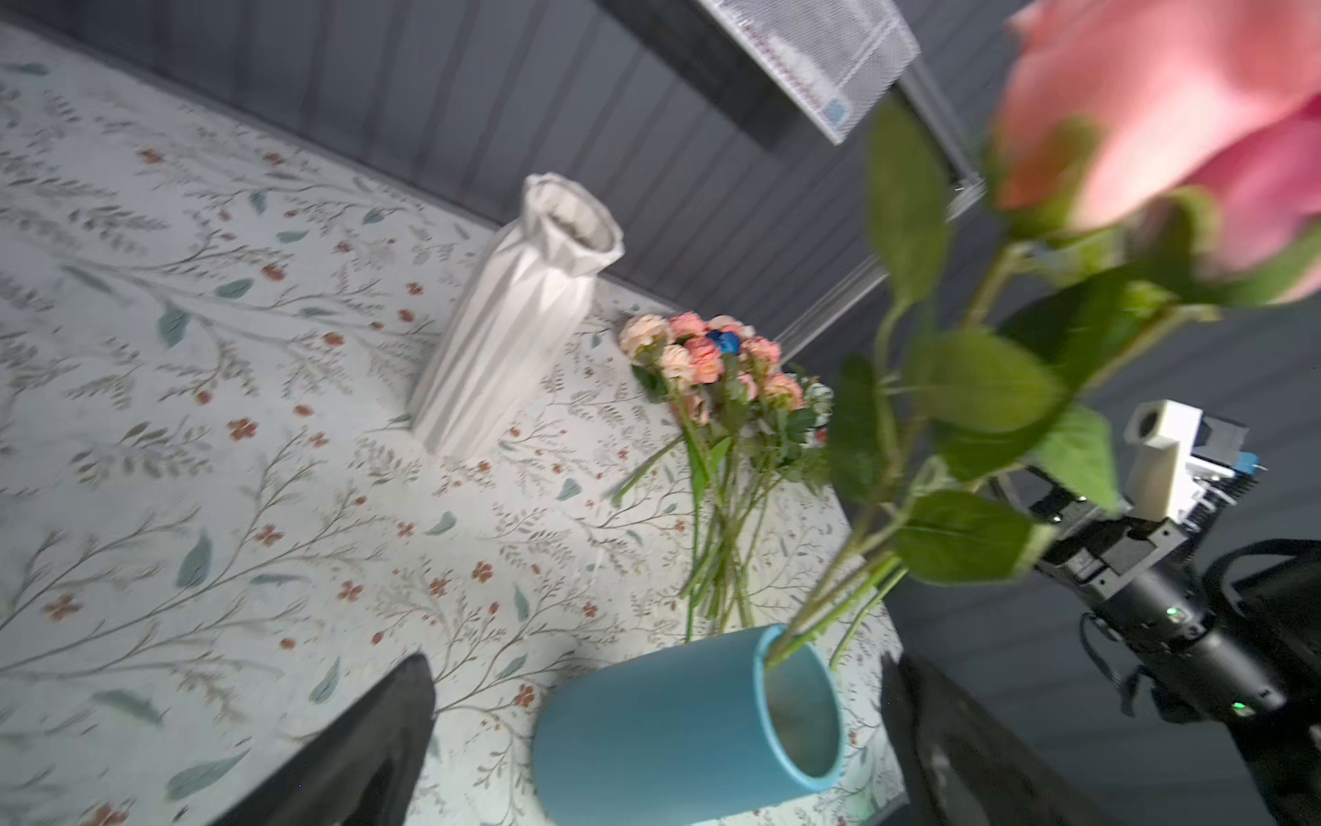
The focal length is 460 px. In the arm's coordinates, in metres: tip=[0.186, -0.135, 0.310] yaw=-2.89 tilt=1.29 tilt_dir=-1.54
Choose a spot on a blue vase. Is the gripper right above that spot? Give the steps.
Blue vase: at (686, 721)
Where the gripper would land: (353, 814)
Offset right in the image: about 0.117 m
Offset up in the image: about 0.028 m
Image right, in the arm's axes = (cos(yaw), sin(yaw)) = (cos(-2.89), sin(-2.89)) = (-0.969, -0.249)
Image up, in the arm's axes = (-sin(yaw), cos(yaw)) = (0.249, -0.969)
Move = offset right * image right + offset up * image up = 0.117 * (-0.969, -0.249) + 0.028 * (0.249, -0.969) = (-0.106, -0.056) m
Target = tip + move = (0.186, -0.135) + (-0.106, -0.056) = (0.080, -0.191) m
Length of the move = sqrt((-0.106)^2 + (-0.056)^2) = 0.120 m
Lined up (within 0.02 m)? 0.120 >= 0.02, so no
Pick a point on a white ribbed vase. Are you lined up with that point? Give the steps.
White ribbed vase: at (514, 322)
Where the gripper would land: (353, 814)
Offset right in the image: about -0.025 m (as if seen from straight overhead; perspective puts the point's pixel right of the landing spot)
Offset up in the image: about 0.228 m
Image right, in the arm's axes = (cos(yaw), sin(yaw)) = (cos(-2.89), sin(-2.89)) = (-0.969, -0.249)
Image up, in the arm's axes = (-sin(yaw), cos(yaw)) = (0.249, -0.969)
Move = offset right * image right + offset up * image up = -0.025 * (-0.969, -0.249) + 0.228 * (0.249, -0.969) = (0.081, -0.215) m
Target = tip + move = (0.186, -0.135) + (0.081, -0.215) = (0.267, -0.350) m
Length of the move = sqrt(0.081^2 + (-0.215)^2) = 0.230 m
Lined up (within 0.02 m)? 0.230 >= 0.02, so no
